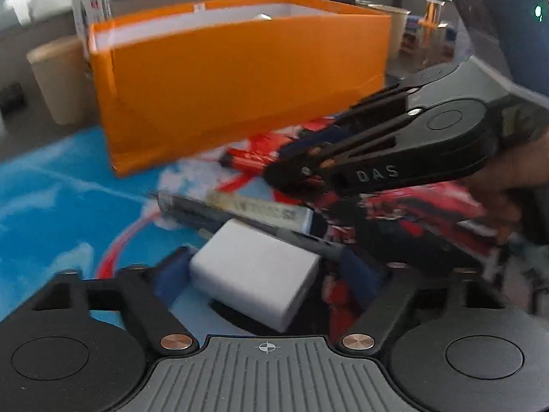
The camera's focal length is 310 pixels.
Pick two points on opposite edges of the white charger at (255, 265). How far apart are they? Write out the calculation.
Physical span ≈ 3.7 cm
Endpoints: (233, 309), (270, 236)
Span in pixels = sqrt((270 - 233)^2 + (309 - 236)^2) = 82 px
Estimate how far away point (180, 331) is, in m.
0.07
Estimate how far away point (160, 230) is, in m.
0.19
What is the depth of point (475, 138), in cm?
10.7
